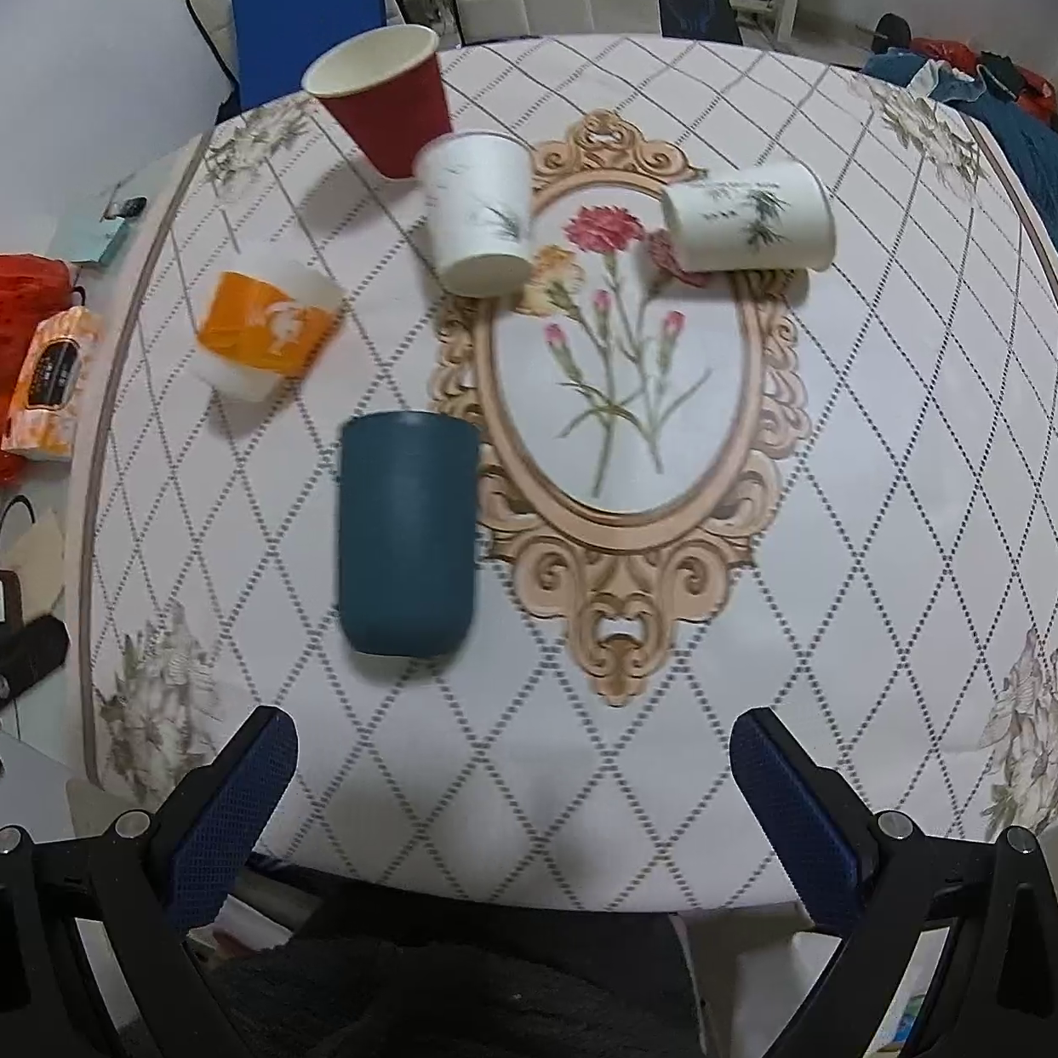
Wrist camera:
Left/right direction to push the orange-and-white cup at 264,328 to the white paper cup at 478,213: right.
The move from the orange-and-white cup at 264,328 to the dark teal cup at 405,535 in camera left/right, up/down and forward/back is 0.09 m to the right, 0.12 m down and 0.03 m back.
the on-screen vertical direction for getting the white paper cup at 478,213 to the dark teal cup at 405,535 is down
